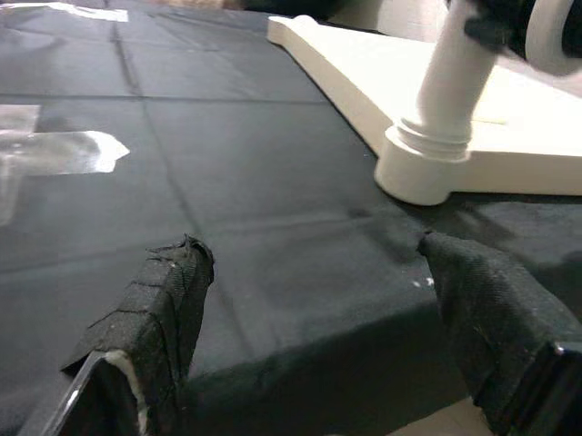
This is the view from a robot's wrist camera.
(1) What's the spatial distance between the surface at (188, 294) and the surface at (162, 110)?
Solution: About 269 mm apart.
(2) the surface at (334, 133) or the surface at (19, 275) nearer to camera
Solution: That's the surface at (19, 275).
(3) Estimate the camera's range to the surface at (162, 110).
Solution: Looks like 312 mm.
